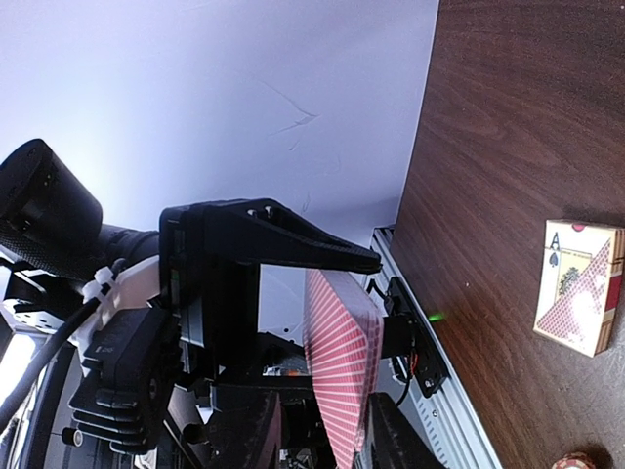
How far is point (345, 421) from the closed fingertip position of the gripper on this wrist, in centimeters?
2.0

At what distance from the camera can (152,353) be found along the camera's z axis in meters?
0.09

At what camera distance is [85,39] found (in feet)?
1.12

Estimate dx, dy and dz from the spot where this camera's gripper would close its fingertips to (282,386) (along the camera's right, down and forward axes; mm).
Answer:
(-19, 23, 61)

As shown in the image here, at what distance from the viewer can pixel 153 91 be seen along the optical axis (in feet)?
1.37

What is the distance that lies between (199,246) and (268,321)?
61.3 centimetres

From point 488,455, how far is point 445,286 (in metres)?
0.22

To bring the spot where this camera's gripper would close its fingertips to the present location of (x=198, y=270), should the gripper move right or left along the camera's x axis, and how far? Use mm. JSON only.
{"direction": "left", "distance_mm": 55}

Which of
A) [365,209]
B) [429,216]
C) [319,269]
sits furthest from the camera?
[365,209]

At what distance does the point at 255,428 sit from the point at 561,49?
31.6 centimetres

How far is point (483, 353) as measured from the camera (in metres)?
0.32

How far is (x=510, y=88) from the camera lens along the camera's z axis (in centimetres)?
26.2

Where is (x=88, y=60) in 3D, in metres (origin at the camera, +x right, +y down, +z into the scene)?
(-0.338, -0.254, 0.362)

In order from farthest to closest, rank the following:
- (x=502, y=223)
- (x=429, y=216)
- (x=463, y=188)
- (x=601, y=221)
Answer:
(x=429, y=216) → (x=463, y=188) → (x=502, y=223) → (x=601, y=221)

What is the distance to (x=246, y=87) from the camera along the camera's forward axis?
17.27 inches

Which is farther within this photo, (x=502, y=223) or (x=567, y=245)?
(x=502, y=223)

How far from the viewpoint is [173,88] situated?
42.1 centimetres

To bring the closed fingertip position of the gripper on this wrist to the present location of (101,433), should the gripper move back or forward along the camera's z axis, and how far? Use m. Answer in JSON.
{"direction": "back", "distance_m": 0.022}

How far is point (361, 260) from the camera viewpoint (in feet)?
0.48

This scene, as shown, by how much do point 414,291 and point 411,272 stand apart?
0.03 metres

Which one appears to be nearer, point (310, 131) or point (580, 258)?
point (580, 258)

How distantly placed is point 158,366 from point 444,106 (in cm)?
40.7

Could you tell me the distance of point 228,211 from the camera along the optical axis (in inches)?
5.54

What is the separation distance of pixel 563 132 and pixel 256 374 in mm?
282

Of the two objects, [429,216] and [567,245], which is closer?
[567,245]

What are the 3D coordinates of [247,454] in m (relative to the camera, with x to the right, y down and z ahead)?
(-0.015, 0.049, 0.061)

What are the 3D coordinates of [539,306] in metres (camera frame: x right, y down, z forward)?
(0.178, 0.059, 0.220)
